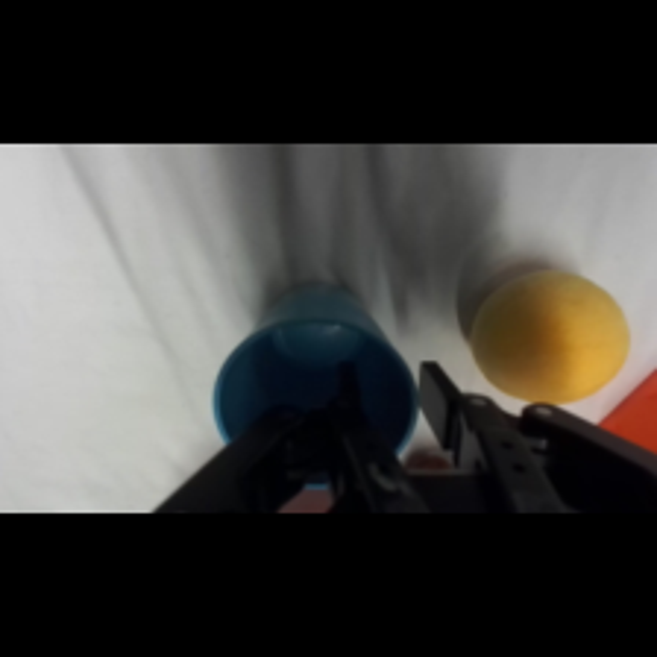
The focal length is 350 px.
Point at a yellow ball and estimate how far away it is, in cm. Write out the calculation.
Location: (547, 335)
Edges: (500, 388), (599, 289)
Apparent size = sqrt((599 - 500)**2 + (388 - 289)**2) = 140 px
Real size ~ 6.1 cm
Distance = focal length * real size / apparent size = 350 * 6.1 / 140 = 15.2 cm
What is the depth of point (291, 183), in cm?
18.1
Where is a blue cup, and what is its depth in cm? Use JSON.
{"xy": [294, 353], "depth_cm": 20.0}
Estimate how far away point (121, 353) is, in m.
0.22
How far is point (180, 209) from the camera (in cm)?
18.6
